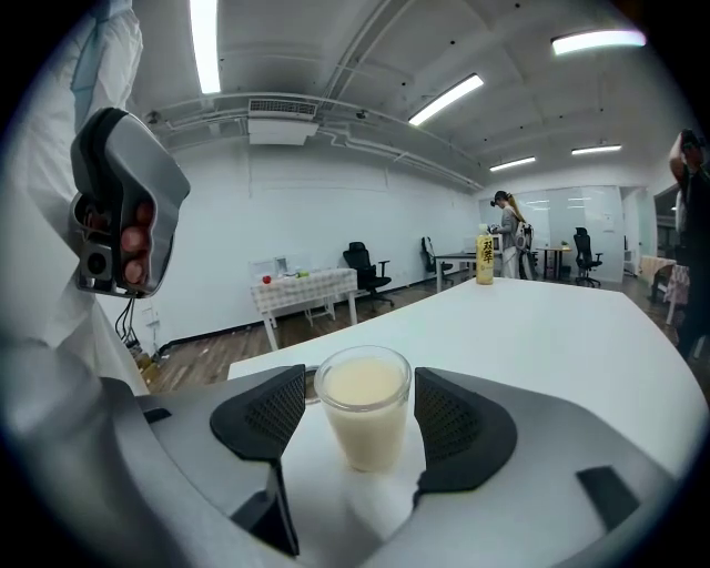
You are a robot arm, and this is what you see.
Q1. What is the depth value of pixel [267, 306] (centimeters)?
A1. 129.9 centimeters

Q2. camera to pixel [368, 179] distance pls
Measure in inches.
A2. 106.5 inches

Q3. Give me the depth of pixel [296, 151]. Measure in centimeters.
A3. 207.8 centimeters

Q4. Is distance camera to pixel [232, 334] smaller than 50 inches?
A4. no

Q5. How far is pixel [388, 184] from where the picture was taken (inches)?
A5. 114.6 inches

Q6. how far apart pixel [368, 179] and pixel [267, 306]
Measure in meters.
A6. 2.691 meters

